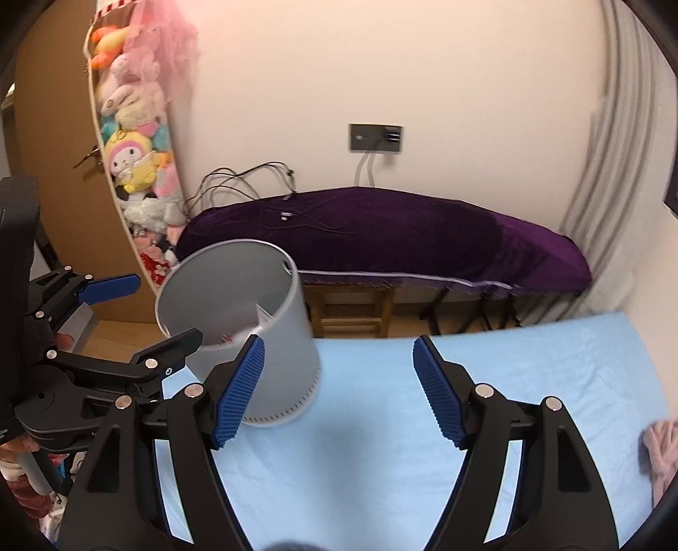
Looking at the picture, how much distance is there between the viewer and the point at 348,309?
1223 mm

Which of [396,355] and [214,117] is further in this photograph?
[214,117]

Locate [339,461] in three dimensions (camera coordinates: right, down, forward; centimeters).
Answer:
(0.2, 34.5, 38.9)

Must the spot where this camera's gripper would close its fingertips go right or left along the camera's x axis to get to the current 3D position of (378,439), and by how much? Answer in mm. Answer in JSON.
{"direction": "right", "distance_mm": 75}

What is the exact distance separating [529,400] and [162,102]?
127.7 centimetres

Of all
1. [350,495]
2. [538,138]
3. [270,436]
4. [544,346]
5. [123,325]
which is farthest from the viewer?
[123,325]

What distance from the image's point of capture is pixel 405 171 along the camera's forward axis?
815 mm

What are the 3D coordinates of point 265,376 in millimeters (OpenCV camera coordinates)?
(-100, 141, 329)

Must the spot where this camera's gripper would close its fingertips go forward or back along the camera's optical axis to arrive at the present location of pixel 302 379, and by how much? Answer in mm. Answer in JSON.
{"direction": "forward", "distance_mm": 282}

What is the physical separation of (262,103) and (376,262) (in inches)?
23.96

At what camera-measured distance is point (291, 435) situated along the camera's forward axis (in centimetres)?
42.8

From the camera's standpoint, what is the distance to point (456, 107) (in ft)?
2.159

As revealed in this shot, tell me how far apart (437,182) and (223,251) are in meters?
0.737

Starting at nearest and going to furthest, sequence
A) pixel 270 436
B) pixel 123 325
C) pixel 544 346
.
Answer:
pixel 270 436, pixel 544 346, pixel 123 325

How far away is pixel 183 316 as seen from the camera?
39.1 centimetres

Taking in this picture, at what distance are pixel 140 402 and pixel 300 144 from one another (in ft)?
2.758

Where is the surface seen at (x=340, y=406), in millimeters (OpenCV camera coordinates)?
(4, 268, 478)

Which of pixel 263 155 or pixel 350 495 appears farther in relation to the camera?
pixel 263 155

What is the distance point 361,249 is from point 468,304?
0.822 m

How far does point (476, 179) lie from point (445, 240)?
349 millimetres

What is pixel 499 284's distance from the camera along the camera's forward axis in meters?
0.709

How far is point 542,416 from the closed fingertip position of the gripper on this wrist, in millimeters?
99

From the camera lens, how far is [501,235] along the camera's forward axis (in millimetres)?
673

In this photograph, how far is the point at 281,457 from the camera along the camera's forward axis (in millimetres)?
392

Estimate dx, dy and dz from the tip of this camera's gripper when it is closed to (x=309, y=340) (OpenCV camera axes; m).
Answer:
(-0.049, 0.071, 0.281)

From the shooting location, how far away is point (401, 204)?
75.7cm

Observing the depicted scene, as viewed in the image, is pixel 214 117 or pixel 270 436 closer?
pixel 270 436
